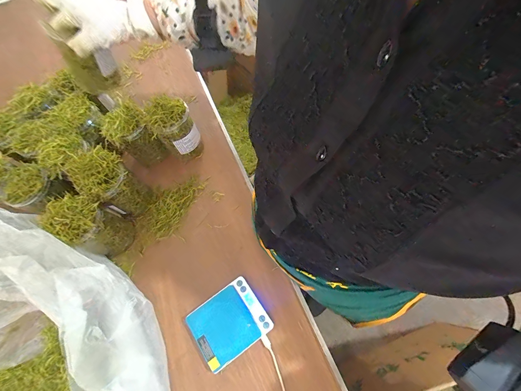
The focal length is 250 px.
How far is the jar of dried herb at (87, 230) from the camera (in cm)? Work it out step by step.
Opposite edges: (44, 209), (135, 238)
Actual size ≈ 17.6 cm
Apparent size = √((135 − 44)² + (238 − 209)²) = 96 px
Depth = focal length × actual size ÷ apparent size = 250 × 17.6 ÷ 96 = 45.8 cm
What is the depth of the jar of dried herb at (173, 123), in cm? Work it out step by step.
Opposite edges: (158, 95), (188, 159)
Actual size ≈ 15.4 cm
Apparent size = √((188 − 158)² + (159 − 95)²) = 71 px
Depth = focal length × actual size ÷ apparent size = 250 × 15.4 ÷ 71 = 54.2 cm
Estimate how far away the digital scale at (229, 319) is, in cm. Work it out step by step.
Opposite edges: (198, 347), (259, 301)
Actual size ≈ 13.6 cm
Apparent size = √((259 − 198)² + (347 − 301)²) = 76 px
Depth = focal length × actual size ÷ apparent size = 250 × 13.6 ÷ 76 = 44.7 cm
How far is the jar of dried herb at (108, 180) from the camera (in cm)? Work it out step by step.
Opposite edges: (75, 152), (137, 216)
Actual size ≈ 17.8 cm
Apparent size = √((137 − 75)² + (216 − 152)²) = 89 px
Depth = focal length × actual size ÷ apparent size = 250 × 17.8 ÷ 89 = 50.0 cm
